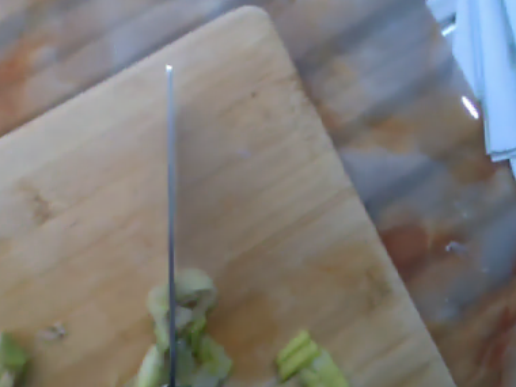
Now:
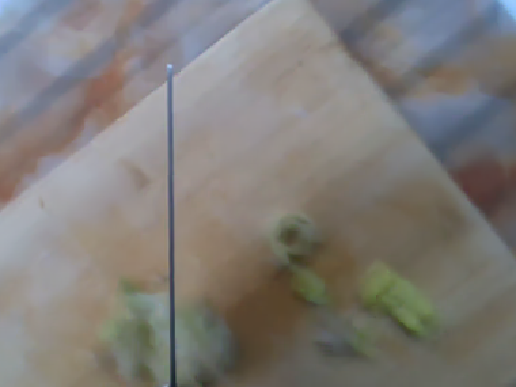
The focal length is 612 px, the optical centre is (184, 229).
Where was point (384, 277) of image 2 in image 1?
[310, 348]
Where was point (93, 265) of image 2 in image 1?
out of view
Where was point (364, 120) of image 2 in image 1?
[309, 172]
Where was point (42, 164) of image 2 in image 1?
out of view
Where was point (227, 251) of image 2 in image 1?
[139, 307]
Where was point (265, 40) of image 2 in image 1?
[215, 59]
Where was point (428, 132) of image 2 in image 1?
[364, 189]
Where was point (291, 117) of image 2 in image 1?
[232, 157]
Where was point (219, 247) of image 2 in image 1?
[130, 301]
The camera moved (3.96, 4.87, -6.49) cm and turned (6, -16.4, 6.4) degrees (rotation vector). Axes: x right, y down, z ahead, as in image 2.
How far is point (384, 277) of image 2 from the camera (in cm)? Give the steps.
Match in image 1: (310, 348)
Lens distortion: small
With the camera's turn undone = (310, 348) rotated by (-6, 16.4, -6.4) degrees = (535, 407)
Disparity in x = 535 - 384 = 151 px
Pixels from centre = 535 - 184 = 351 px
Depth = (focal length · move right - pixels from centre · move ahead) / disparity = (612 · 3.96 - 351 · (-6.49)) / 151 = (2423.52 - (-2277.99)) / 151 = 4701.51 / 151 = 31.1 cm
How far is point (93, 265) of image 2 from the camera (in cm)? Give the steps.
Match in image 1: out of view, so can't triangulate
Depth by eye ≈ 33.2 cm
